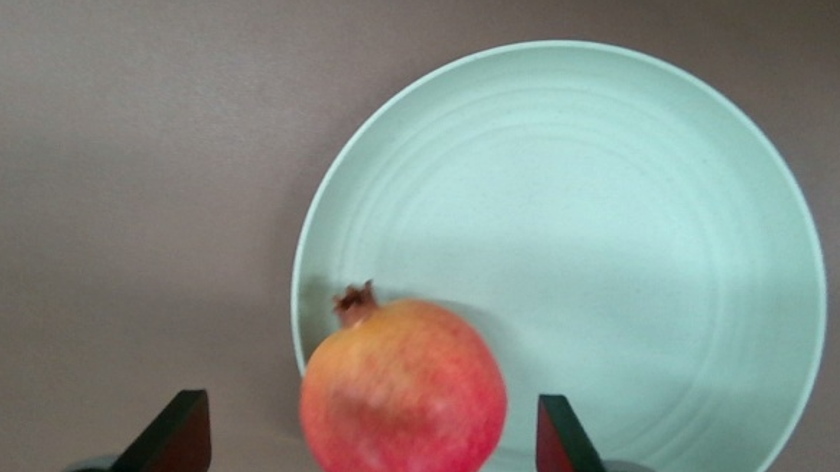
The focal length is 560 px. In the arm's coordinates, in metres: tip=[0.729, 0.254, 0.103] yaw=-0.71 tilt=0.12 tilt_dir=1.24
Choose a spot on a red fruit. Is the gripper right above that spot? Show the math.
Red fruit: pixel (403, 399)
Going straight down, the gripper lands at: (387, 375)
Offset right in the picture ≈ 0.006 m
Offset up in the picture ≈ -0.008 m
Picture right, in the arm's axes = (cos(yaw), sin(yaw)) = (cos(-0.71), sin(-0.71)) = (0.758, -0.652)
Picture up, in the arm's axes = (-sin(yaw), cos(yaw)) = (0.652, 0.758)
Move = offset right * picture right + offset up * picture up = 0.006 * (0.758, -0.652) + (-0.008) * (0.652, 0.758) = (-0.001, -0.010) m
New position = tip + move = (0.729, 0.254) + (-0.001, -0.010) = (0.728, 0.244) m
Length of the move = sqrt((-0.001)^2 + (-0.010)^2) = 0.010 m
Lined up (within 0.02 m)? 0.010 < 0.02, so yes
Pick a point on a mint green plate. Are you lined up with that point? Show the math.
Mint green plate: pixel (570, 193)
Going straight down, the gripper lands at: (387, 375)
Offset right in the picture ≈ 0.080 m
Offset up in the picture ≈ 0.063 m
Picture right, in the arm's axes = (cos(yaw), sin(yaw)) = (cos(-0.71), sin(-0.71)) = (0.758, -0.652)
Picture up, in the arm's axes = (-sin(yaw), cos(yaw)) = (0.652, 0.758)
Move = offset right * picture right + offset up * picture up = 0.080 * (0.758, -0.652) + 0.063 * (0.652, 0.758) = (0.102, -0.004) m
New position = tip + move = (0.729, 0.254) + (0.102, -0.004) = (0.831, 0.250) m
Length of the move = sqrt(0.102^2 + (-0.004)^2) = 0.102 m
Lined up (within 0.02 m)? 0.102 >= 0.02, so no
